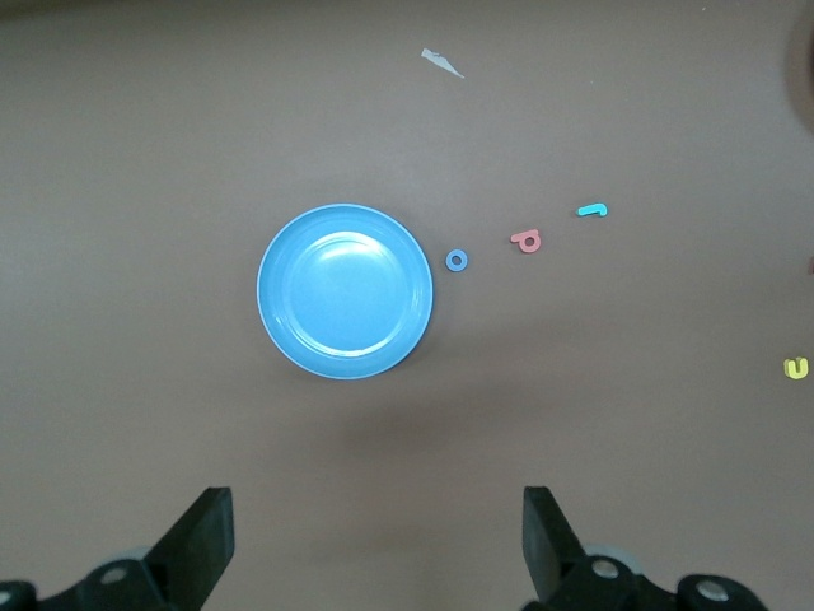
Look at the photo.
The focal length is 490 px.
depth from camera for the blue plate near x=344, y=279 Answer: 57.1 centimeters
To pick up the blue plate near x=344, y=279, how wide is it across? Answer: 19.7 centimeters
